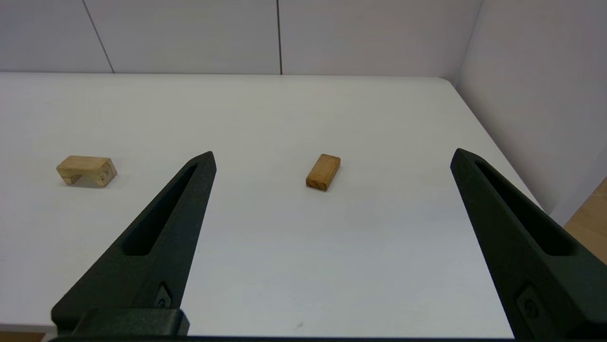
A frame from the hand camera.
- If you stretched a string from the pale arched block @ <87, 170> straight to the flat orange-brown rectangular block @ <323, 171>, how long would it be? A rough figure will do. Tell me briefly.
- Best guess: 29 cm.
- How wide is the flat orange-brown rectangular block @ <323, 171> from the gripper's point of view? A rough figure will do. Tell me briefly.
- It's about 3 cm across.
